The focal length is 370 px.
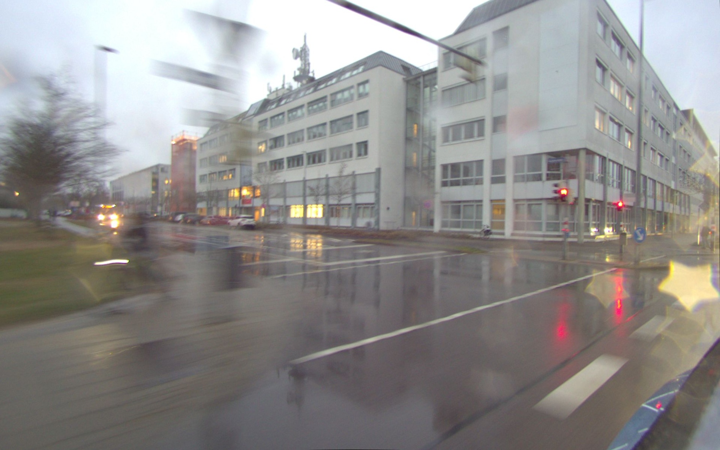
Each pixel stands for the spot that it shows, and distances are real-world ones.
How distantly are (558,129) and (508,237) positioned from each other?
29.3 feet

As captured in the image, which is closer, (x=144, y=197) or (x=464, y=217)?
(x=144, y=197)

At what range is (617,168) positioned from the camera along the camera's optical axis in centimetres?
3277

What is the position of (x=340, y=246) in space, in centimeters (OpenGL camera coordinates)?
(-80, -133, -2025)

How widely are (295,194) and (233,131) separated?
5052 centimetres

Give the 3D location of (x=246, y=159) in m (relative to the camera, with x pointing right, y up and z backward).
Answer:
(-19.81, 10.72, -68.09)

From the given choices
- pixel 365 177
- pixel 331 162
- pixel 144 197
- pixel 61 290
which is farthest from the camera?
pixel 331 162

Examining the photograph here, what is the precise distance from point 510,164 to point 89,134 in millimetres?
29544

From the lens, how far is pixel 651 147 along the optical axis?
4157 cm

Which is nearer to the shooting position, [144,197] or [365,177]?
[144,197]

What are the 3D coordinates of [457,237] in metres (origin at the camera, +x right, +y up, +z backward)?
(8.26, -1.31, -29.95)

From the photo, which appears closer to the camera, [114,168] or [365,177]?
[114,168]

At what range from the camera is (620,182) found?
33.6 m

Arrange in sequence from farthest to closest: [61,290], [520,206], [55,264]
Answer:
[520,206] → [55,264] → [61,290]

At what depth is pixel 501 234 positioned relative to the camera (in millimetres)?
31784

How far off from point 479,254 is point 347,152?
3266 cm

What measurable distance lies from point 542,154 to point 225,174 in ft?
197

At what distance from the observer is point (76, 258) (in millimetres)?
11972

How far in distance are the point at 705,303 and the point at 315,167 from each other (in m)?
47.3

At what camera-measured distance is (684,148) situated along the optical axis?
196 feet

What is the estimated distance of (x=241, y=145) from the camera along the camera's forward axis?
69.3 metres

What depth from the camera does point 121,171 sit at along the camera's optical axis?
21231mm

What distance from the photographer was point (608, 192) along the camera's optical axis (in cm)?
3071
